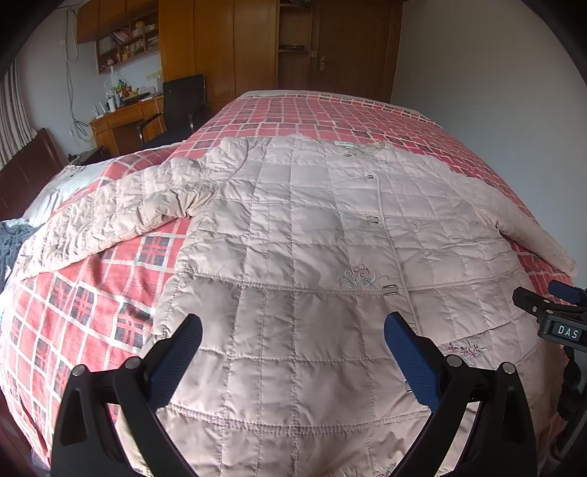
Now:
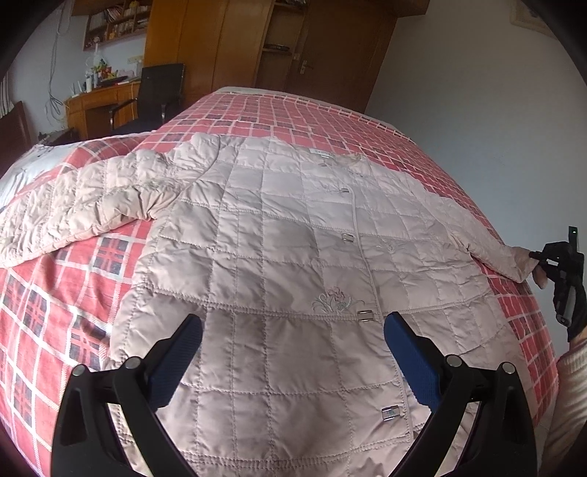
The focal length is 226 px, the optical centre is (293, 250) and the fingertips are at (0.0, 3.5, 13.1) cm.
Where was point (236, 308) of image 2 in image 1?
[268, 285]
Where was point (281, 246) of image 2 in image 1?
[309, 230]
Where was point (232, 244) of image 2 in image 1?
[264, 231]
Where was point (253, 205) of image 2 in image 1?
[282, 196]
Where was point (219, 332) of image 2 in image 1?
[251, 306]
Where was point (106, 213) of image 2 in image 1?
[148, 214]
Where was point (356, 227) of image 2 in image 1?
[381, 210]
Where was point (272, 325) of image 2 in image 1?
[300, 299]
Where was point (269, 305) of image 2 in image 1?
[298, 282]
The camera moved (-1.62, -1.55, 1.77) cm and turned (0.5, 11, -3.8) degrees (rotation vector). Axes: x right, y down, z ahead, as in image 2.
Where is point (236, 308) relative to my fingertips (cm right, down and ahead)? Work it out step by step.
Match in image 1: (268, 285)
Lens distortion: too large to triangulate
Depth by eye ≈ 16.5 cm
Right of the camera ≈ -4.4 cm
Down from the camera ≈ 4.4 cm
From the fingertips = (right, down, depth) - fingertips = (-4.4, 4.4, 16.5) - (0.0, 3.5, 13.1) = (-4.4, 0.9, 3.4) cm
Would closing now pinch that exact spot? no
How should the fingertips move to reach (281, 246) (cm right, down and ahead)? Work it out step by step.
Match in image 1: (309, 230)
Lens distortion: small
With the camera's turn undone = (309, 230) rotated by (-0.5, -11, 3.8) degrees = (267, 232)
Parallax in x = 267 - 281 = -14 px
Pixels from centre = 267 - 293 = -26 px
Depth = (focal length × move right - pixels from centre × move ahead) / parallax = (226 × (-1.62) - (-26) × 1.77) / (-14) = (-366.12 - (-46.02)) / (-14) = -320.1 / (-14) = 22.9 cm
Right of the camera = (x - centre x) × depth / focal length = (281 - 293) × 22.9 / 226 = -1.2 cm
Down from the camera = (y - centre y) × depth / focal length = (246 - 250) × 22.9 / 226 = -0.4 cm
From the fingertips = (right, down, depth) - fingertips = (-1.2, -0.4, 22.9) - (0.0, 3.5, 13.1) = (-1.2, -3.9, 9.8) cm
Would closing now pinch that exact spot? no
